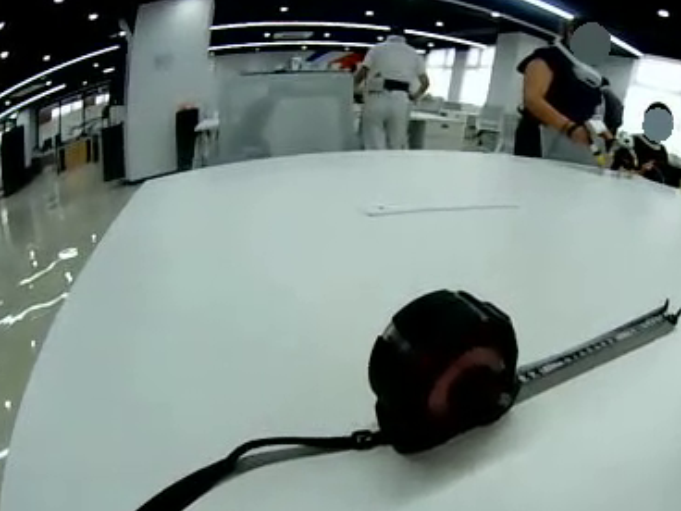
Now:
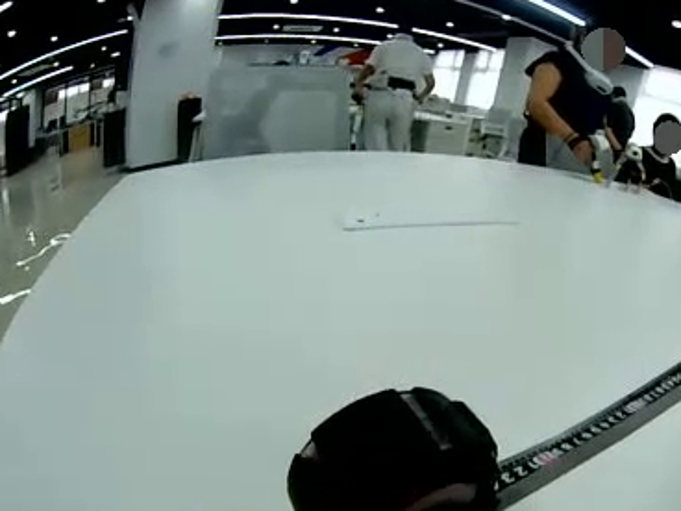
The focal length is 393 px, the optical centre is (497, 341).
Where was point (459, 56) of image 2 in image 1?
[450, 54]
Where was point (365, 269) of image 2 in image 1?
[392, 245]
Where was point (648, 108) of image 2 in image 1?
[639, 97]
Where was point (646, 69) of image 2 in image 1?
[636, 59]
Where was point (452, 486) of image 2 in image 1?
[488, 349]
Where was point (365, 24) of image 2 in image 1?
[356, 28]
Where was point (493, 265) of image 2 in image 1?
[499, 240]
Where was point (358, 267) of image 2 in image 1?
[385, 243]
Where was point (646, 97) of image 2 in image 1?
[637, 86]
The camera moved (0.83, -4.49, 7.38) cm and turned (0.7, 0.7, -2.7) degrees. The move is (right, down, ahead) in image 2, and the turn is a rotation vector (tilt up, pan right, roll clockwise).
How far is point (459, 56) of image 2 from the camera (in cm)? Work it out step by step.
Match in image 1: (450, 54)
Lens distortion: too large to triangulate
Depth by eye ≈ 567.3 cm
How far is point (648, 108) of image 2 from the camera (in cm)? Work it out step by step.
Match in image 1: (639, 97)
Lens distortion: too large to triangulate
Depth by eye ≈ 524.7 cm
